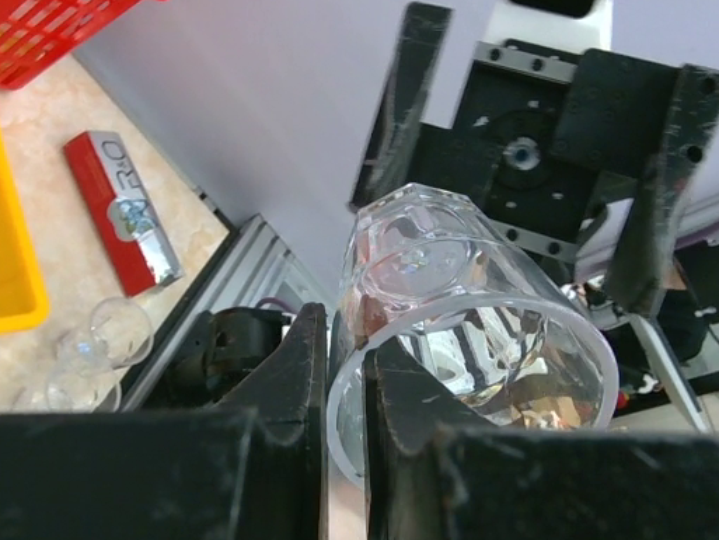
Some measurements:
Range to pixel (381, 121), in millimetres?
Maybe 221 mm.
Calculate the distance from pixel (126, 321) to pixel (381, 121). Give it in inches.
Roughly 17.9 in.
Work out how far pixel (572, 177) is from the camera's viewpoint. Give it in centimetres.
It's about 25.7 cm away.
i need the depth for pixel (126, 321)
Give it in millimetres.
I'd say 577 mm.
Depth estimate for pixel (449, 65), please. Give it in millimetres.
Looks like 653 mm.
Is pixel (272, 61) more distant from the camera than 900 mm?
No.
